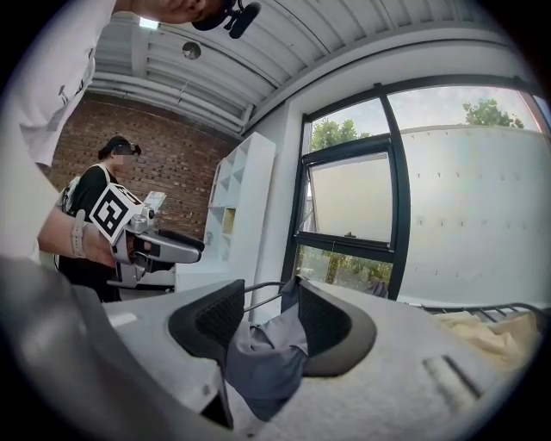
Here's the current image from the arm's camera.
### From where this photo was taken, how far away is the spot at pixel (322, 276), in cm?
Around 108.9 cm.

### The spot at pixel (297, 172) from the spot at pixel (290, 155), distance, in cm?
Around 19.2 cm, point to point.

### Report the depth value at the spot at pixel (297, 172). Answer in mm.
1318 mm.

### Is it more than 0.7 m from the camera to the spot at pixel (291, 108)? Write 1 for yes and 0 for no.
1

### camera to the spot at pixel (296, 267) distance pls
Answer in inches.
It's about 51.6 in away.

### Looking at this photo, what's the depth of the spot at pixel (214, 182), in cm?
It's roughly 164.1 cm from the lens.

